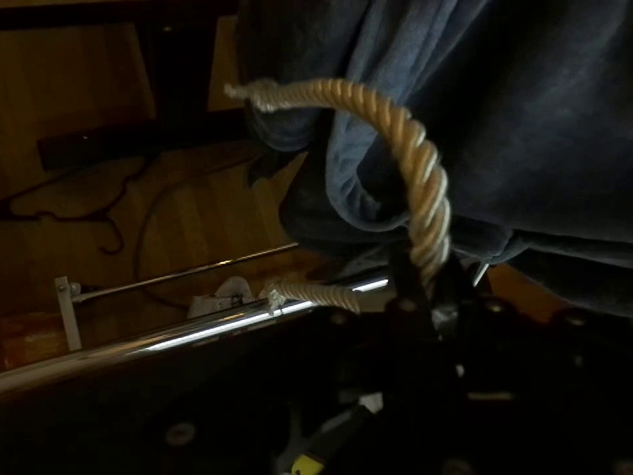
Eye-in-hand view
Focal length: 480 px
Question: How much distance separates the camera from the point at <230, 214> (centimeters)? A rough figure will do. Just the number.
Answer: 137

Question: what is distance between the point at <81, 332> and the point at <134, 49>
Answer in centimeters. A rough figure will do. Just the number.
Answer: 78

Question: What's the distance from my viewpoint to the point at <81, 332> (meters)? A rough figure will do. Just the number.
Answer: 1.19

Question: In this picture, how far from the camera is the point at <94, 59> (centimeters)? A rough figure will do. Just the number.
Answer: 133

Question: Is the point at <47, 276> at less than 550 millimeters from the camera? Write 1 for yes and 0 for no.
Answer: 0

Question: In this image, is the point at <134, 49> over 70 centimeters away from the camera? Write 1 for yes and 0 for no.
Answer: 1

